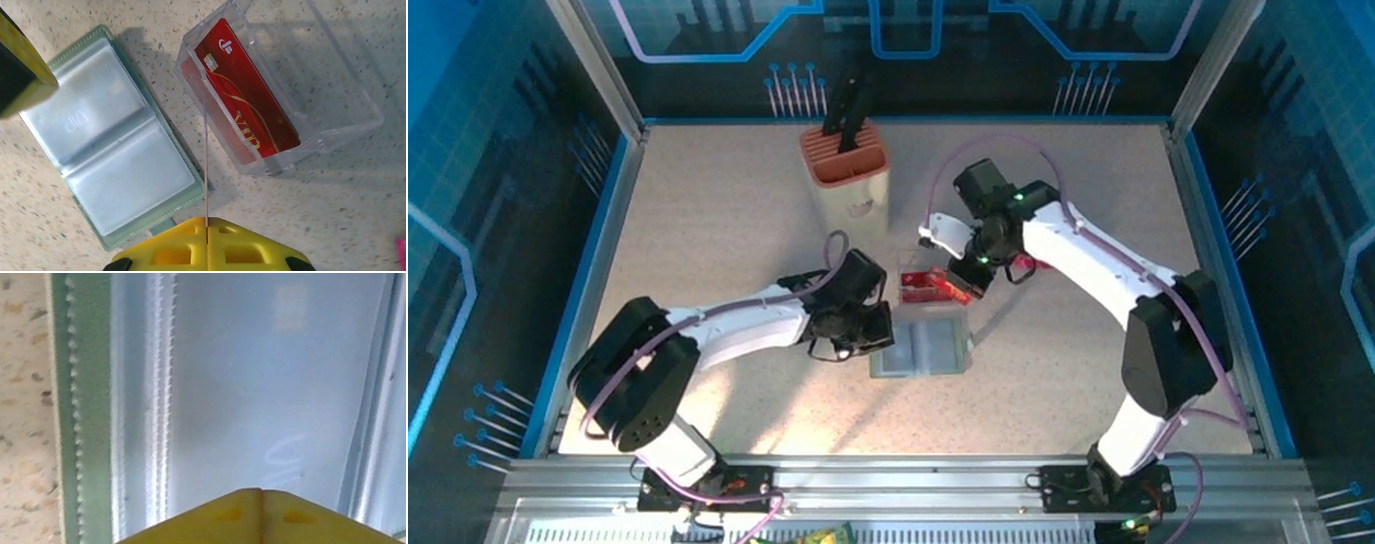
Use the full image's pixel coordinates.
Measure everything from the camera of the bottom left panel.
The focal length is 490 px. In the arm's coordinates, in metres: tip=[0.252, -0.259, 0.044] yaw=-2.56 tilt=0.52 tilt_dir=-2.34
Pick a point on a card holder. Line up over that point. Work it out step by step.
Card holder: pixel (280, 402)
Spot straight below the gripper: (212, 457)
Gap right in the image ~ 0.018 m
Gap up in the image ~ 0.010 m
Image right, in the arm's axes = (cos(yaw), sin(yaw)) = (cos(-2.56), sin(-2.56)) = (-0.836, -0.549)
Image up, in the arm's axes = (-sin(yaw), cos(yaw)) = (0.549, -0.836)
Move = gap right * image right + gap up * image up = 0.018 * (-0.836, -0.549) + 0.010 * (0.549, -0.836) = (-0.010, -0.018) m
Goal = tip + move = (0.252, -0.259) + (-0.010, -0.018) = (0.242, -0.277) m
Length of the move = sqrt((-0.010)**2 + (-0.018)**2) = 0.021 m
Already lined up (within 0.02 m)? 0.021 >= 0.02, so no
